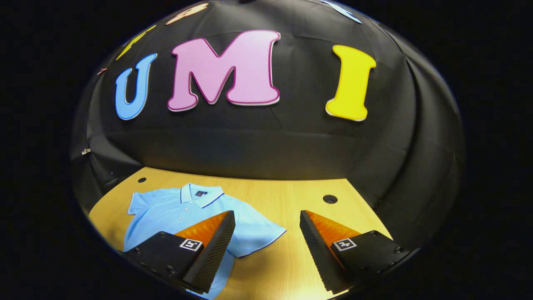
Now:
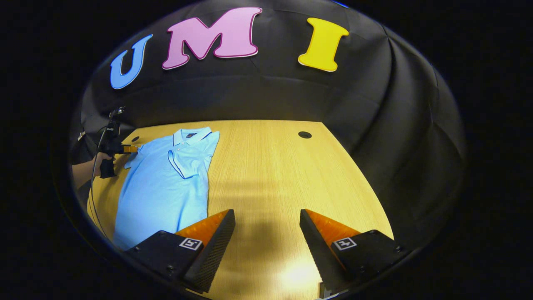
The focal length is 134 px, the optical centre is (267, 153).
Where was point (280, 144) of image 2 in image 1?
hidden
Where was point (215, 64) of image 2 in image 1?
[229, 112]
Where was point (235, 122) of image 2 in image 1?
[251, 181]
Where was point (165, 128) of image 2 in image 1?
[174, 176]
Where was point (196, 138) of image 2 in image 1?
[207, 198]
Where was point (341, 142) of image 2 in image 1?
[365, 196]
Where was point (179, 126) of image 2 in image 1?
[189, 178]
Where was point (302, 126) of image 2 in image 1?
[327, 187]
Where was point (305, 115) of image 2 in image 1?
[329, 172]
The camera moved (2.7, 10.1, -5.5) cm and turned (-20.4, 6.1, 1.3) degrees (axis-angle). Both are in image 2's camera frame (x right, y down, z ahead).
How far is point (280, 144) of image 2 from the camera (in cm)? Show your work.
In image 1: hidden, so can't triangulate
Depth by eye ~ 45.8 cm
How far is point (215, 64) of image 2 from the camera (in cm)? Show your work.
In image 1: (229, 112)
Lens distortion: too large to triangulate
Depth by eye ~ 34.8 cm
